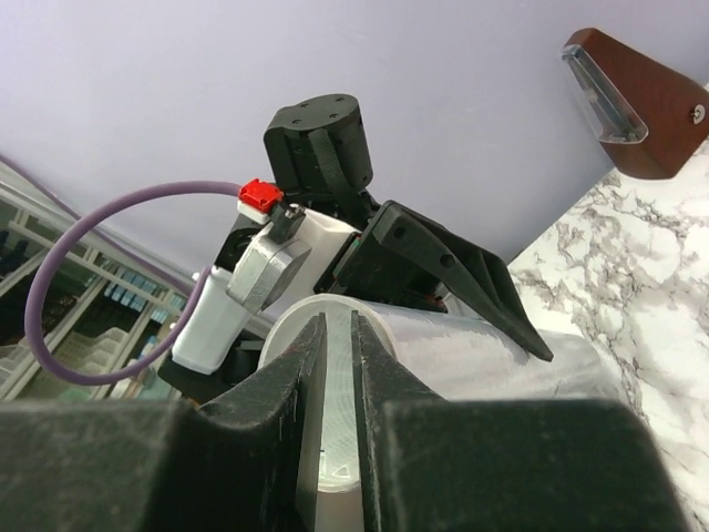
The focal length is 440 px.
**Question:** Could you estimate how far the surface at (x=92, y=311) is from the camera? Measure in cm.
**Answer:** 246 cm.

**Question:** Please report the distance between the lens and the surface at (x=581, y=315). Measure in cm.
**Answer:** 54 cm.

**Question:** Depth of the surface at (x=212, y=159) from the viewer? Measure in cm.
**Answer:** 65 cm.

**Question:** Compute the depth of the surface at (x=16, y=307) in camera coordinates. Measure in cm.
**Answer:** 219 cm.

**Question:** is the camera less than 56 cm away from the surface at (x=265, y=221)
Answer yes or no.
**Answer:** Yes.

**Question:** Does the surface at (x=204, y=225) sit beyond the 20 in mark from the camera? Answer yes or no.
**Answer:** Yes.

